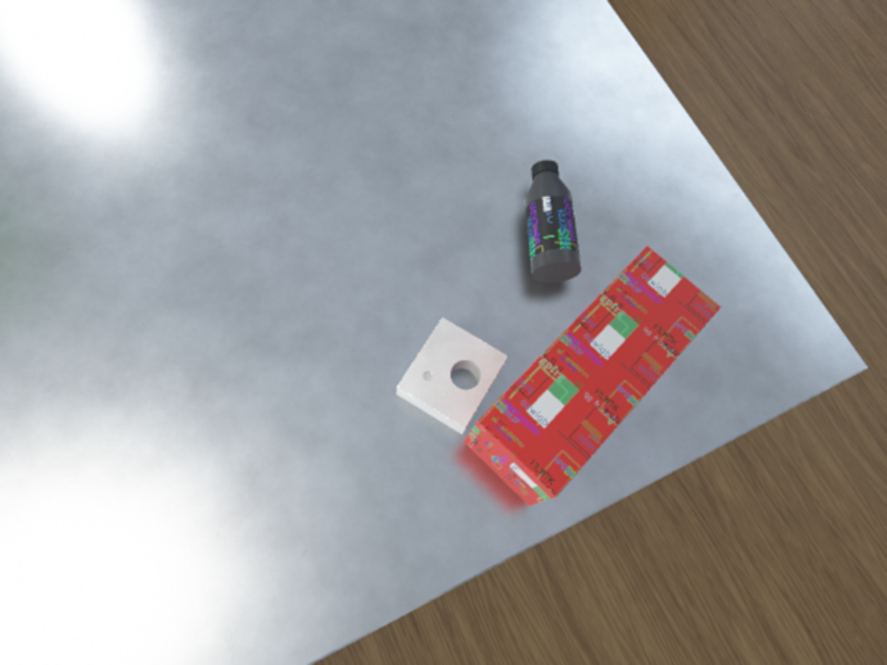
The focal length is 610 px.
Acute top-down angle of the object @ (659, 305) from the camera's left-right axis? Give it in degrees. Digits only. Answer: 46
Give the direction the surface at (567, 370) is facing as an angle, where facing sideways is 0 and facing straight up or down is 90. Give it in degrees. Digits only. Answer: 90
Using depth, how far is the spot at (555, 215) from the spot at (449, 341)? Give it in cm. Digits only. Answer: 17.3
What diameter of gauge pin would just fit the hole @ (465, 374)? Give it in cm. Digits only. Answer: 3.0
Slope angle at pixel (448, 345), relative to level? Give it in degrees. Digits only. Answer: 0
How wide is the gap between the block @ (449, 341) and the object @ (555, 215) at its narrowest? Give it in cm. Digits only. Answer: 9.5
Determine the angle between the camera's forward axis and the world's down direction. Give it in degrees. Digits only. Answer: 20
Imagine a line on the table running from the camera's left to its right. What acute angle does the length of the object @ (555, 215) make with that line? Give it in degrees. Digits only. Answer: 88
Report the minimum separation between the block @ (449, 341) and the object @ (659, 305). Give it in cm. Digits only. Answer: 0.6
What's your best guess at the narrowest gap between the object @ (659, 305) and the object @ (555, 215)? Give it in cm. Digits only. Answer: 3.4
